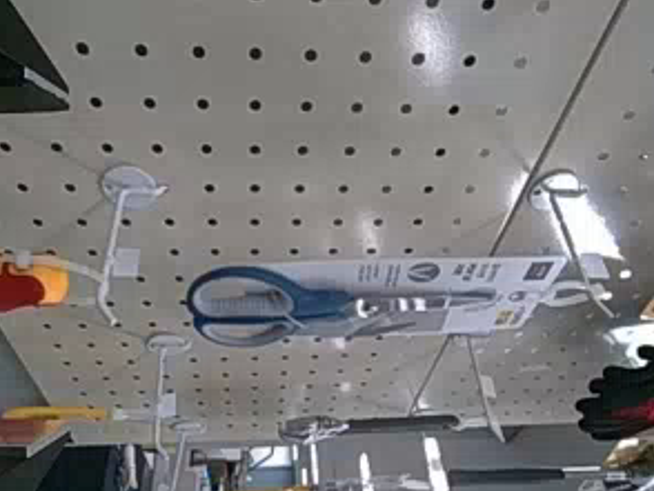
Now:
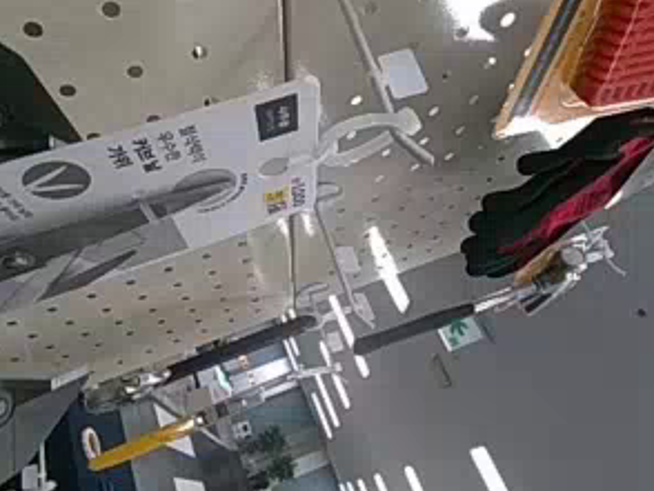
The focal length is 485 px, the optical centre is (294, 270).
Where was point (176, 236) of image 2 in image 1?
[440, 321]
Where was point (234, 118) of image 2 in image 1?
[519, 266]
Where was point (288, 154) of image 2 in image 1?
[529, 290]
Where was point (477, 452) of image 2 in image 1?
out of view
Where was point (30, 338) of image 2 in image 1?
[223, 376]
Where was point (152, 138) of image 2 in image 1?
[479, 265]
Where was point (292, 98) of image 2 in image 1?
[550, 263]
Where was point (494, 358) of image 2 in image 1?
out of view
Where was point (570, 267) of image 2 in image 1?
out of view
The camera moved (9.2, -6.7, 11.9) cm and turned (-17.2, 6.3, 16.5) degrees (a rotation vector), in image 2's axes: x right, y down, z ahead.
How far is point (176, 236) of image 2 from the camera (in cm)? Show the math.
Same point in image 1: (440, 321)
Lens distortion: small
With the camera's turn undone = (440, 321) rotated by (17.2, -6.3, -16.5) degrees = (374, 140)
Parallax in x = 374 - 176 = 198 px
Pixels from centre = 374 - 294 = 80 px
Depth = (focal length × move right - pixels from centre × move ahead) / parallax = (485 × 9.2 - 80 × 11.9) / 198 = (4462 - 952) / 198 = 3510 / 198 = 17.7 cm
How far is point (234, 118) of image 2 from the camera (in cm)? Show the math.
Same point in image 1: (519, 266)
Lens distortion: small
With the camera's turn undone = (519, 266) rotated by (17.2, -6.3, -16.5) degrees = (438, 61)
Parallax in x = 438 - 234 = 204 px
Pixels from centre = 438 - 294 = 144 px
Depth = (focal length × move right - pixels from centre × move ahead) / parallax = (485 × 9.2 - 144 × 11.9) / 204 = (4462 - 1713.6) / 204 = 2748.4 / 204 = 13.5 cm
